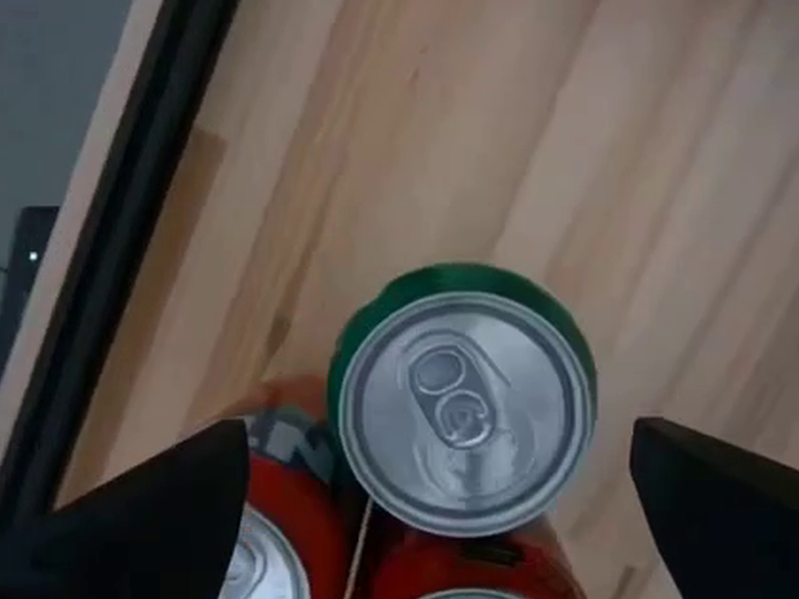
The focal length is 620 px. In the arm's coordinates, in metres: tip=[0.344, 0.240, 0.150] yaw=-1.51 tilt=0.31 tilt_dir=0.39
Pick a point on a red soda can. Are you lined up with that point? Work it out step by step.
Red soda can: at (290, 563)
Where the gripper would land: (437, 424)
Offset right in the image ~ -0.033 m
Offset up in the image ~ -0.034 m
Image right, in the arm's axes = (cos(yaw), sin(yaw)) = (cos(-1.51), sin(-1.51)) = (0.061, -0.998)
Image up, in the arm's axes = (-sin(yaw), cos(yaw)) = (0.998, 0.061)
Move = offset right * image right + offset up * image up = -0.033 * (0.061, -0.998) + (-0.034) * (0.998, 0.061) = (-0.036, 0.031) m
Goal = tip + move = (0.344, 0.240) + (-0.036, 0.031) = (0.308, 0.271) m
Length of the move = sqrt((-0.036)**2 + 0.031**2) = 0.048 m
Lined up (within 0.02 m)? 0.048 >= 0.02, so no
